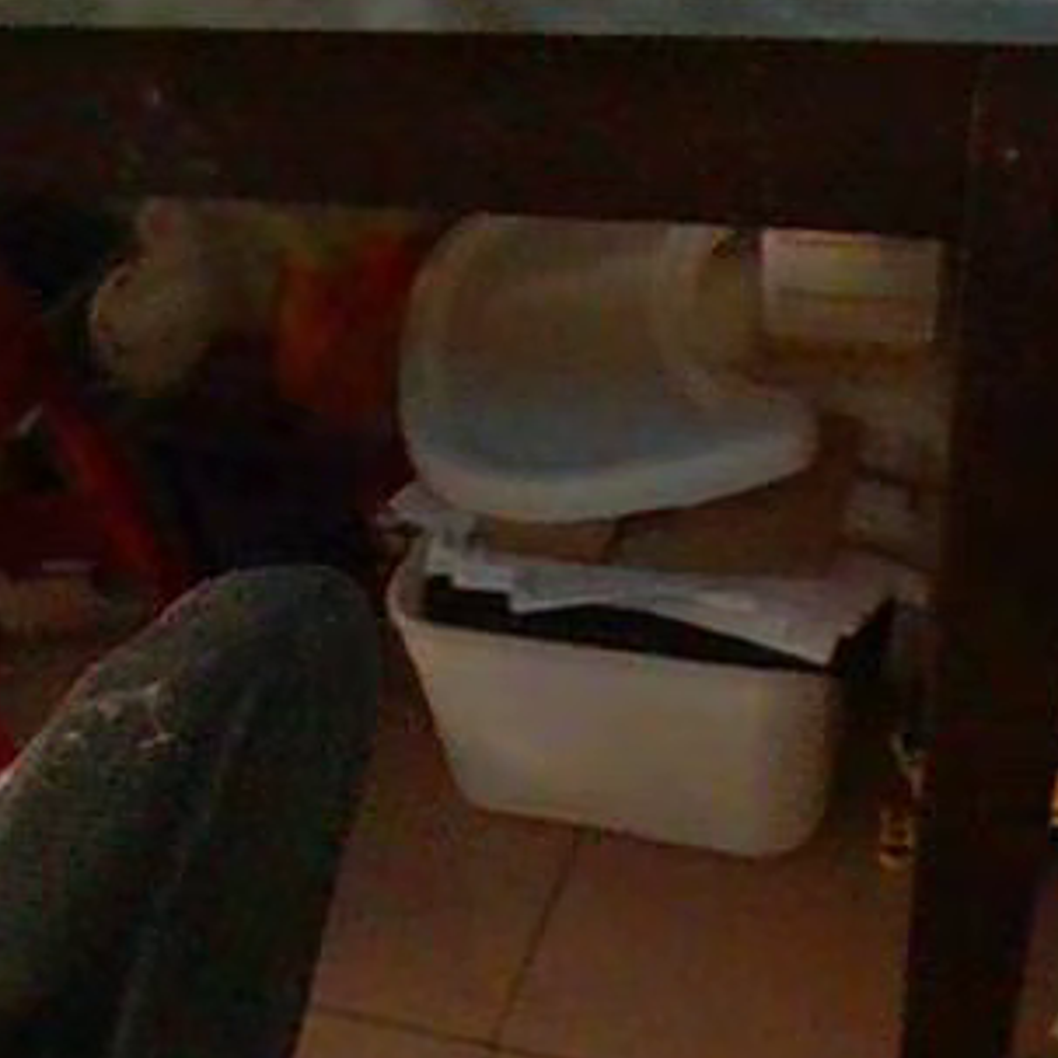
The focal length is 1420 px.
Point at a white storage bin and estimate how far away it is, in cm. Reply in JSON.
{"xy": [630, 741], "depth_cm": 92.7}
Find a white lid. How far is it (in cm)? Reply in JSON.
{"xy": [560, 392], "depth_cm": 96.4}
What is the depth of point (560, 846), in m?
1.003
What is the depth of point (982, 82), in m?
0.430
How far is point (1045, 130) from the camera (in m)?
0.434
